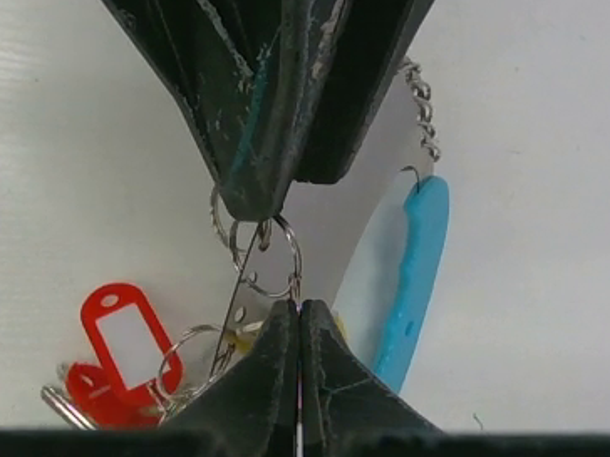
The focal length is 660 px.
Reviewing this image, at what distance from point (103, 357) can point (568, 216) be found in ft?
0.712

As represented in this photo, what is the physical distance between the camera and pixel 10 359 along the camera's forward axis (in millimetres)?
208

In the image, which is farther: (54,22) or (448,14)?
(448,14)

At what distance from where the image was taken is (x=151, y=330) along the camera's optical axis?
22.4 centimetres

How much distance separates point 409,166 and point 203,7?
169 millimetres

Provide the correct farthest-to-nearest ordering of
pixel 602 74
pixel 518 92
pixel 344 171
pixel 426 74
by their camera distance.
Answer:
1. pixel 602 74
2. pixel 518 92
3. pixel 426 74
4. pixel 344 171

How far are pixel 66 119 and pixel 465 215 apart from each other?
165 mm

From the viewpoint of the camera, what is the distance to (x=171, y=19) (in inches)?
4.81

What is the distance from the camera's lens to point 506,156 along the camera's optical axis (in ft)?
0.960

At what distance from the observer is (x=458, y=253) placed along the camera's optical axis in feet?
0.918

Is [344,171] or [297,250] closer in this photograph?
[344,171]

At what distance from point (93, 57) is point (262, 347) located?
151 mm

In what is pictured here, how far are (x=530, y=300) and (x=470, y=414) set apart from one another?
59 millimetres

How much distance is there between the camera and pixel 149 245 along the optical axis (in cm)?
22.7

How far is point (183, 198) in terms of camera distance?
23.2 centimetres

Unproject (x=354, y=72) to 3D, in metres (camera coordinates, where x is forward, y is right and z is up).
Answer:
(0.129, 0.010, 0.031)

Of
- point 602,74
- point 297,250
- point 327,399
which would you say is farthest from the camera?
point 602,74

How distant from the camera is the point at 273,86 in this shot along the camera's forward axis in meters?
0.111

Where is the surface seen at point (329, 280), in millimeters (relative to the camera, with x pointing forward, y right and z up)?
(254, 9, -20)

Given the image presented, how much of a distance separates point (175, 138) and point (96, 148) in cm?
2.7

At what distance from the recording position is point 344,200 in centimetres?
25.8

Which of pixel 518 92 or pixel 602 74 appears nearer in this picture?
pixel 518 92

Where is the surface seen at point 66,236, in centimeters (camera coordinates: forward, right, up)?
(21.6, -7.9, -0.3)
